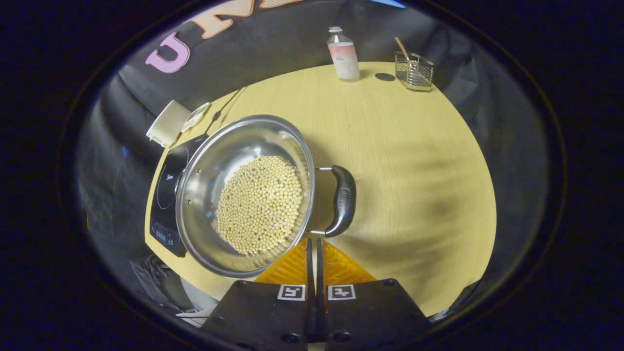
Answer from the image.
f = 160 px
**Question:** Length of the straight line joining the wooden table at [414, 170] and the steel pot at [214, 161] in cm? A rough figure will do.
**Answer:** 36 cm

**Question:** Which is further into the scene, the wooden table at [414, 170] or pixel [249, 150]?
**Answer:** pixel [249, 150]

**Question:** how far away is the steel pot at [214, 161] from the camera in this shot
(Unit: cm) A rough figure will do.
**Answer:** 27 cm

